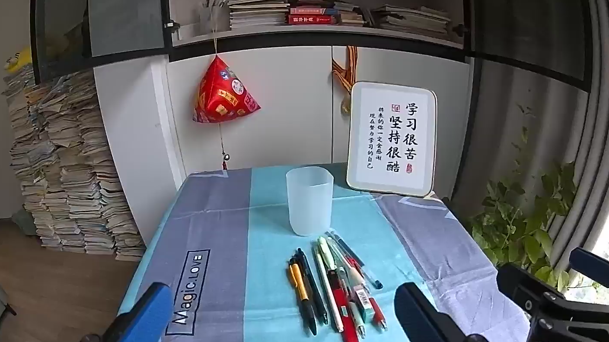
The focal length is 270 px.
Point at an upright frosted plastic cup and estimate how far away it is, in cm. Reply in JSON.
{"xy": [310, 201], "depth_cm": 40.2}
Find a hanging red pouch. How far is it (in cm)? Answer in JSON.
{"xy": [225, 93], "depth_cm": 64.2}
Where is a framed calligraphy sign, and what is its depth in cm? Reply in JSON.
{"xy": [392, 139], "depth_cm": 51.8}
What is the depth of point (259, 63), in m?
0.71
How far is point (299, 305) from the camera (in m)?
0.32
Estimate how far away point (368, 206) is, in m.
0.50
